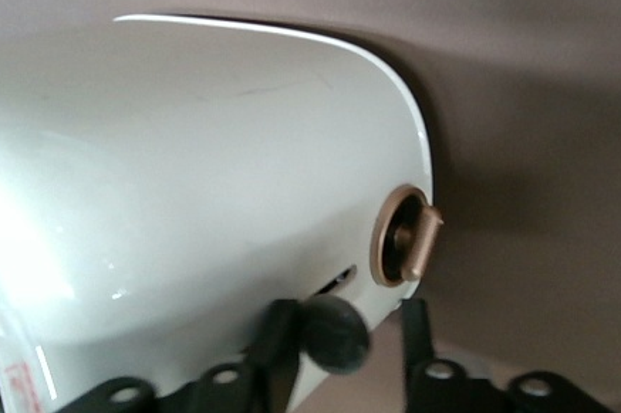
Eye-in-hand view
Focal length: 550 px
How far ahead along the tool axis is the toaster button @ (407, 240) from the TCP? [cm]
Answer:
Roughly 4.9 cm.
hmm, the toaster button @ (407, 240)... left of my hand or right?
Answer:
Right.
